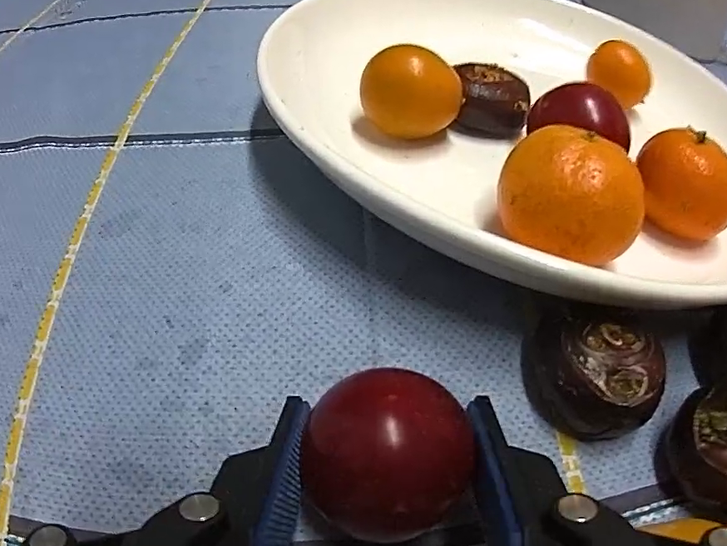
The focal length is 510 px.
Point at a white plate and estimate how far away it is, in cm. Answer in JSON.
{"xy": [432, 186], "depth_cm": 18.1}
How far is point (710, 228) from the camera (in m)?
0.16
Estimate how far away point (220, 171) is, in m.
0.19
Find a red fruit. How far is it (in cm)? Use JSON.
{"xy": [386, 445], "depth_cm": 9.5}
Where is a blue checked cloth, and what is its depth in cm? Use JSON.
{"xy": [229, 284], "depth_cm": 15.7}
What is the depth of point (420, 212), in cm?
12.7
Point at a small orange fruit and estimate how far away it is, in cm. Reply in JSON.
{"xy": [571, 190], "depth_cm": 13.4}
